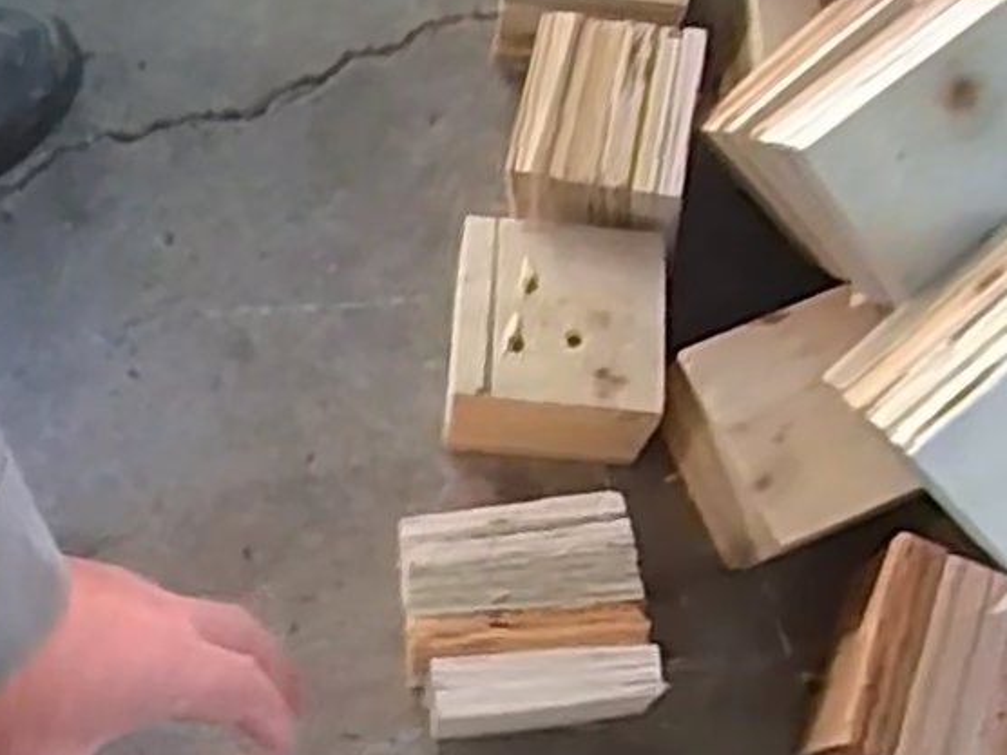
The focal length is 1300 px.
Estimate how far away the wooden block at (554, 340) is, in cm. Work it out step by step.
Opposite edges: (554, 225), (554, 461)
Real size ≈ 11.4 cm
Size in pixels = 461 - 225 = 236 px
Distance = focal length * real size / size in pixels = 1300 * 11.4 / 236 = 62.8 cm
